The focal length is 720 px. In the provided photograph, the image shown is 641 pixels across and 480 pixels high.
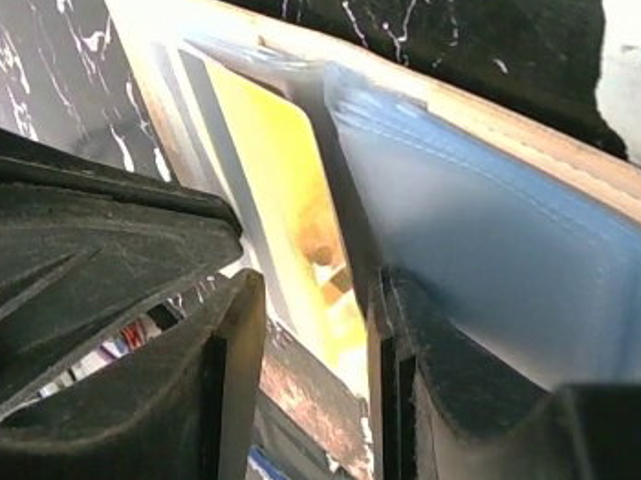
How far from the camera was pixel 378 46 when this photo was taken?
4.80 inches

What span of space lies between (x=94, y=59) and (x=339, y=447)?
155 millimetres

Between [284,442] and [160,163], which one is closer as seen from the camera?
[160,163]

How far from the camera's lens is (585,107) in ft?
0.309

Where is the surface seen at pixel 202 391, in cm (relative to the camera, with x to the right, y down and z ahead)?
(-1.4, 1.8, 8.8)

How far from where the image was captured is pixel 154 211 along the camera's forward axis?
0.575 ft

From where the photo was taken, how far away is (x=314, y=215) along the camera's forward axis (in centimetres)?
15.4

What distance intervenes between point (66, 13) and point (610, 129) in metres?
0.205

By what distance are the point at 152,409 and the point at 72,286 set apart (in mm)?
109

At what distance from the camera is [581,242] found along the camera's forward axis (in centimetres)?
10.0

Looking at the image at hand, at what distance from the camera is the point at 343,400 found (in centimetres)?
21.7

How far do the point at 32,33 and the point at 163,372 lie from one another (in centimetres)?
24.3

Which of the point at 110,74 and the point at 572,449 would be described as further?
the point at 110,74

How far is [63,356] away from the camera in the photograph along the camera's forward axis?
0.183 metres

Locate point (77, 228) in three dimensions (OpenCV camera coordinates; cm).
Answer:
(-5.4, -0.3, 16.4)

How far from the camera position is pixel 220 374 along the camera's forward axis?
99mm

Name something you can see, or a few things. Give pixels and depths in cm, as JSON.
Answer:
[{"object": "gold card", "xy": [281, 185], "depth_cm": 15.7}]

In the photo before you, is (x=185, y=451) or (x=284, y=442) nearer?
(x=185, y=451)
